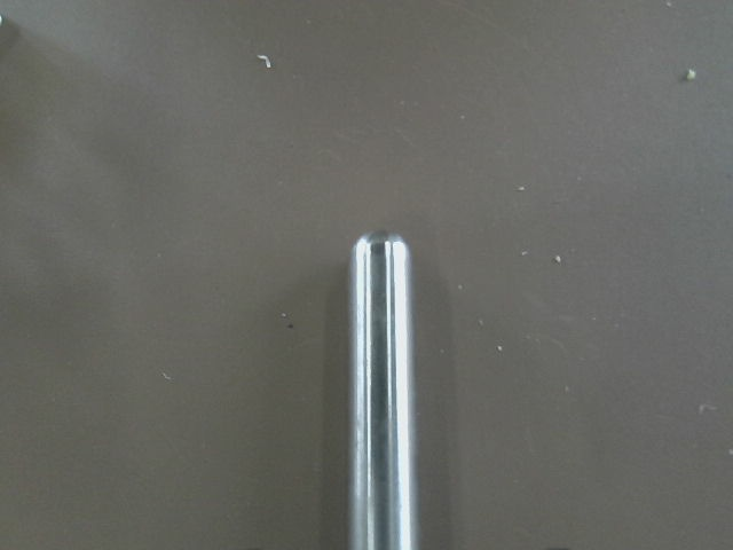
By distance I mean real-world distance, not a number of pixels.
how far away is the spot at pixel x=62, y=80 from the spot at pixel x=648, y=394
About 0.275 m
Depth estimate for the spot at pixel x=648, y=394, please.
About 0.193 m
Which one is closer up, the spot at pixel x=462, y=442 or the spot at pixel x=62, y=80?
The spot at pixel x=462, y=442
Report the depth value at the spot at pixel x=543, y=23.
About 0.227 m
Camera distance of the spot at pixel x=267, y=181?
About 0.219 m
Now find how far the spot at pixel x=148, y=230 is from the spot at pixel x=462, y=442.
About 0.149 m
